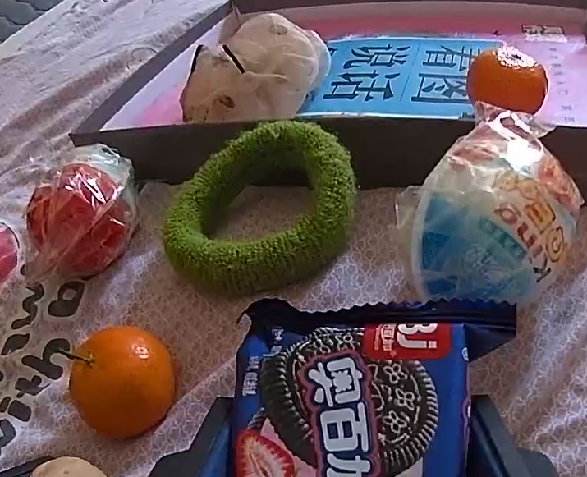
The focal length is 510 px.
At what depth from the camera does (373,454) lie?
0.09 m

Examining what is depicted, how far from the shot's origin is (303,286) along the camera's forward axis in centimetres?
18.0

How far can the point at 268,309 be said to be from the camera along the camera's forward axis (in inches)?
4.89

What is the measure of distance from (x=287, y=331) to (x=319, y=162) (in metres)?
0.09

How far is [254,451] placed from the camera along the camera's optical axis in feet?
0.33

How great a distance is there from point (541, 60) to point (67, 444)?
0.33m

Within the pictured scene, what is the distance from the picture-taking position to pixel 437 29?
1.116 feet

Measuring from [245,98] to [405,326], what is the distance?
0.575 feet

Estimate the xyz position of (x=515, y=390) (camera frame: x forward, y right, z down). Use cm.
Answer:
(13.7, 6.7, 4.6)

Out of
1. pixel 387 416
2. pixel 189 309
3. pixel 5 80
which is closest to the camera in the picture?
pixel 387 416

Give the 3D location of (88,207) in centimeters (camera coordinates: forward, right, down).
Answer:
(19.1, -8.3, -1.3)

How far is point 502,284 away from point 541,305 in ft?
0.12

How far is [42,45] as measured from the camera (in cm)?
56.0

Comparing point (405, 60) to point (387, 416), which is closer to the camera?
point (387, 416)

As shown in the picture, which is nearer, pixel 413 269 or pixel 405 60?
pixel 413 269

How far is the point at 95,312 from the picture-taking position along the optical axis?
202mm

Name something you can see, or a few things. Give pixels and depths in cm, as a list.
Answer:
- blue cookie packet (352, 435): 9.7 cm

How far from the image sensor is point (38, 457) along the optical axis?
0.520 feet
